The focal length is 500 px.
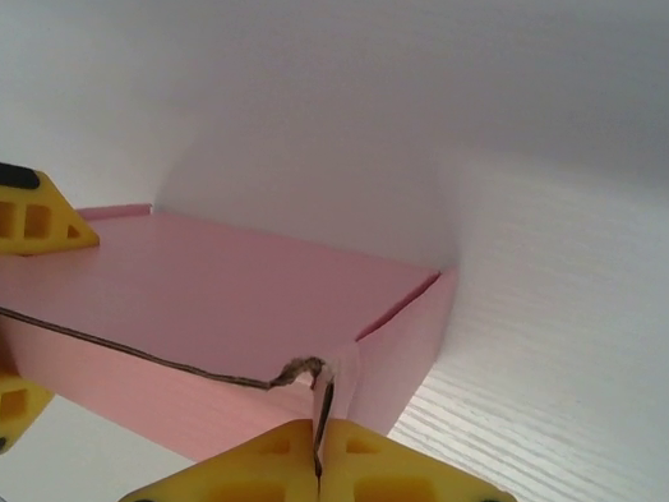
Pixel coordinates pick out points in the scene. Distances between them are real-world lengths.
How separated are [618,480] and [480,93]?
0.139 metres

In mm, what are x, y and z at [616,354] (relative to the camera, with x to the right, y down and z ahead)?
(93, 34, 169)

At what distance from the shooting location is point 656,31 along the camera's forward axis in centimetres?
15.7

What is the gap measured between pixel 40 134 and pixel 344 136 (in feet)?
0.586

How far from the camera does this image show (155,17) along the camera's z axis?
228mm

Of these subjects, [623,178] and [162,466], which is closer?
[623,178]

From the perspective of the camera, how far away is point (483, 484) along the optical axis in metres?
0.069

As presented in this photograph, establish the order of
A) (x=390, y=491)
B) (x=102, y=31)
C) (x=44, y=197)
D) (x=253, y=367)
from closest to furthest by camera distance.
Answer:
(x=390, y=491) < (x=253, y=367) < (x=44, y=197) < (x=102, y=31)

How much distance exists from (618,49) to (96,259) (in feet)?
0.578

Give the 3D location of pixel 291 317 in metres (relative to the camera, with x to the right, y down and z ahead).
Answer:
(-0.010, 0.016, 0.121)

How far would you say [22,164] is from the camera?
272 mm

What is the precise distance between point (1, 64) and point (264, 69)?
174 mm

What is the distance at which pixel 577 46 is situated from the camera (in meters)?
0.165

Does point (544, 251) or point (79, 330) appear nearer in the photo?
point (79, 330)

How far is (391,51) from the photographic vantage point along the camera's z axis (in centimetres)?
18.8

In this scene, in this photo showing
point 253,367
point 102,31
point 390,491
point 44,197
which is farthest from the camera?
point 102,31

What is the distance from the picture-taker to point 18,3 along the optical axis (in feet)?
0.861

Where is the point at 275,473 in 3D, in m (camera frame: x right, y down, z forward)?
(-0.009, 0.032, 0.071)

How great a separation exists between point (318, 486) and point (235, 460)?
1.4 centimetres

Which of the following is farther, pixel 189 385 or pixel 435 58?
pixel 435 58

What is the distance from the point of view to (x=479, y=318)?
0.607 ft

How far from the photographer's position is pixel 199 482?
68 millimetres

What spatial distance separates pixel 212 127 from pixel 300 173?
0.049m
